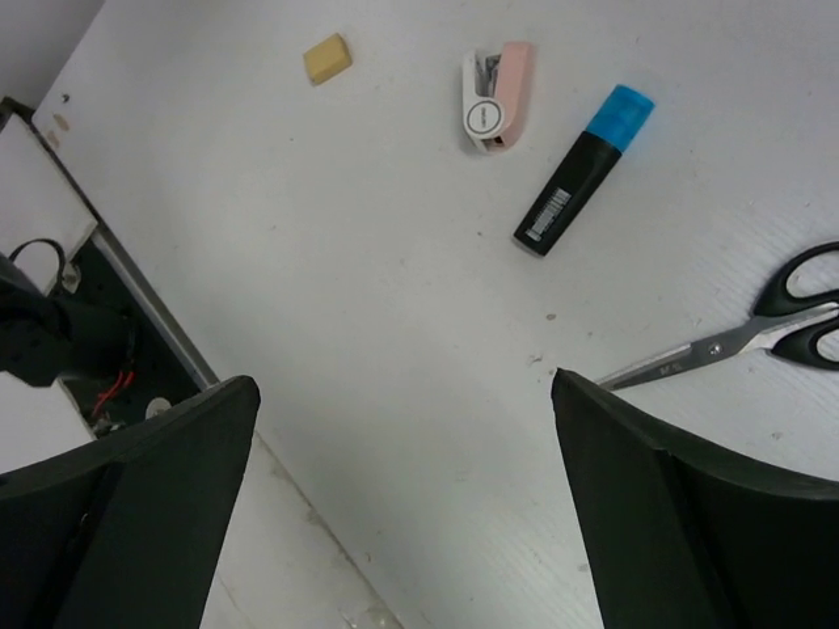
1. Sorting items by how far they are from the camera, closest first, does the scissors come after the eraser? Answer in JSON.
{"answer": "no"}
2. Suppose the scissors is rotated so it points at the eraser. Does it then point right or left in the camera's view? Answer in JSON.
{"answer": "left"}
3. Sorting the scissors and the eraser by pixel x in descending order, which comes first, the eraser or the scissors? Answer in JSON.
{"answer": "the scissors"}
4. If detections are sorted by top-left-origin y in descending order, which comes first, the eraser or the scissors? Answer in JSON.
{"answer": "the scissors"}
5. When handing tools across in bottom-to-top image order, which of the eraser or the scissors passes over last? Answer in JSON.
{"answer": "the eraser"}
